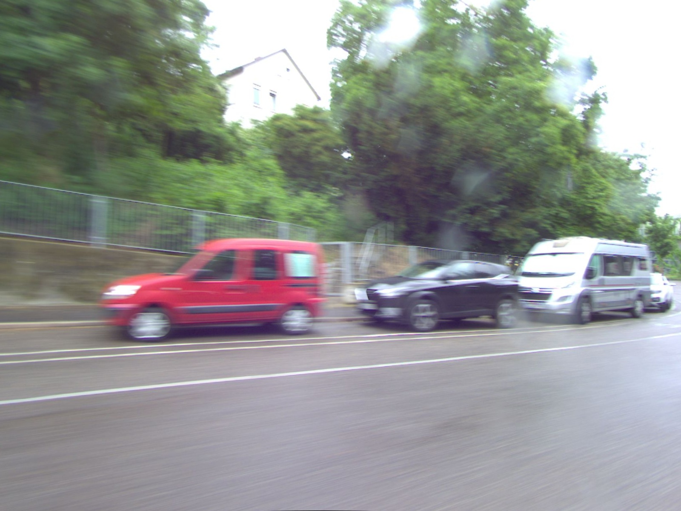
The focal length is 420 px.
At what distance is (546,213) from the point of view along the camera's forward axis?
1935 cm

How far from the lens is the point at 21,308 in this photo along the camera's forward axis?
7983 mm

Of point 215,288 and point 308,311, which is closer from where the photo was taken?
point 215,288

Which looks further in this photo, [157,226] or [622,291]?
[622,291]

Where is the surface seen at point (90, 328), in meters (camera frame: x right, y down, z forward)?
(-4.45, 1.24, 7.27)

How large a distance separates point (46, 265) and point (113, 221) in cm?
211

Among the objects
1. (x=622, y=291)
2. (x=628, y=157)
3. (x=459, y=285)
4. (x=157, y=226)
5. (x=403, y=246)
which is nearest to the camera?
(x=459, y=285)

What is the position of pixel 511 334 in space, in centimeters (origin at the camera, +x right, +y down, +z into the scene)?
(349, 154, 869)

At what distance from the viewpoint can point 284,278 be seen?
7.87 metres

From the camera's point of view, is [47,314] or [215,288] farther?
[47,314]

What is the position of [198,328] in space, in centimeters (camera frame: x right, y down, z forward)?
(-264, 129, 766)

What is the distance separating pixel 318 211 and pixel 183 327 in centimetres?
927

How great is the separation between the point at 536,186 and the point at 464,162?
401cm

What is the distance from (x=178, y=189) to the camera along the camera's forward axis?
38.7 ft

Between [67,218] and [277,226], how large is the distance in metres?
5.28

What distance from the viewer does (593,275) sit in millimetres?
12763

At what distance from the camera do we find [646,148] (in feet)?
75.1

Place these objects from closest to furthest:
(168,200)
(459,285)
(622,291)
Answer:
(459,285) < (168,200) < (622,291)

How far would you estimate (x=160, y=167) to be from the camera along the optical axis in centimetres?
1463

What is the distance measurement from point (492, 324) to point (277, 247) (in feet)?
18.3

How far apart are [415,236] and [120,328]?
13386 mm

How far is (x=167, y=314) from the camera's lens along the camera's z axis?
701 centimetres

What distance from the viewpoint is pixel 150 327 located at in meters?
6.70
